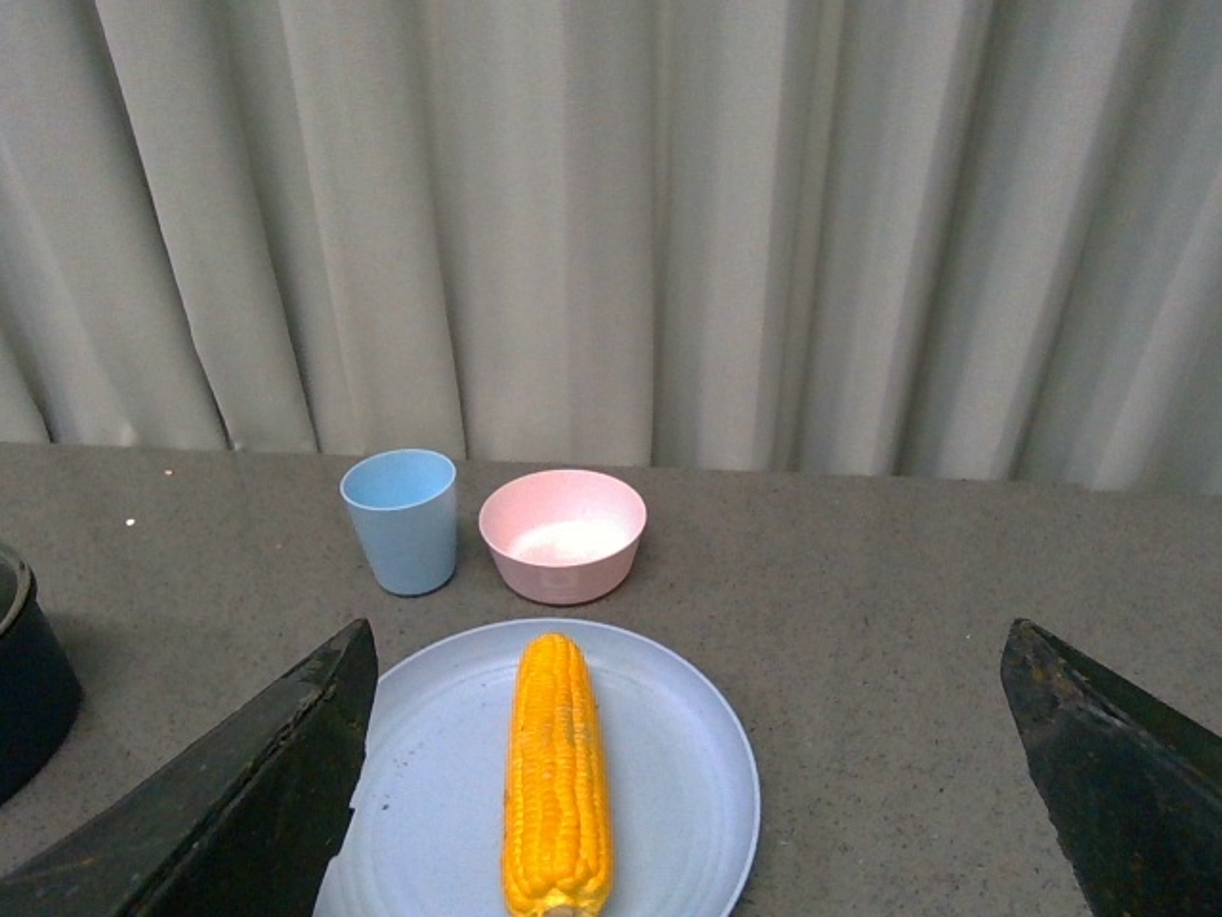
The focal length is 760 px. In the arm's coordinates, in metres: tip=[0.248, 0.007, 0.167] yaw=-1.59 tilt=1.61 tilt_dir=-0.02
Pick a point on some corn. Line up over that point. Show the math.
Corn: at (558, 858)
Where the gripper would land: below the image
Offset right in the image: about -0.036 m
Offset up in the image: about 0.126 m
Image right, in the arm's axes = (cos(yaw), sin(yaw)) = (cos(-1.59), sin(-1.59)) = (-0.019, -1.000)
Image up, in the arm's axes = (-sin(yaw), cos(yaw)) = (1.000, -0.019)
Move = offset right * image right + offset up * image up = -0.036 * (-0.019, -1.000) + 0.126 * (1.000, -0.019) = (0.127, 0.034) m
New position = tip + move = (0.248, 0.007) + (0.127, 0.034) = (0.375, 0.041) m
Distance to move = sqrt(0.127^2 + 0.034^2) = 0.131 m
Lined up already (within 0.02 m)? 0.131 >= 0.02, so no
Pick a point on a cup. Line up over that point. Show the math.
Cup: at (409, 549)
Where the gripper would land: below the image
Offset right in the image: about -0.153 m
Offset up in the image: about 0.354 m
Image right, in the arm's axes = (cos(yaw), sin(yaw)) = (cos(-1.59), sin(-1.59)) = (-0.019, -1.000)
Image up, in the arm's axes = (-sin(yaw), cos(yaw)) = (1.000, -0.019)
Move = offset right * image right + offset up * image up = -0.153 * (-0.019, -1.000) + 0.354 * (1.000, -0.019) = (0.357, 0.146) m
New position = tip + move = (0.248, 0.007) + (0.357, 0.146) = (0.605, 0.153) m
Distance to move = sqrt(0.357^2 + 0.146^2) = 0.386 m
Lined up already (within 0.02 m)? 0.386 >= 0.02, so no
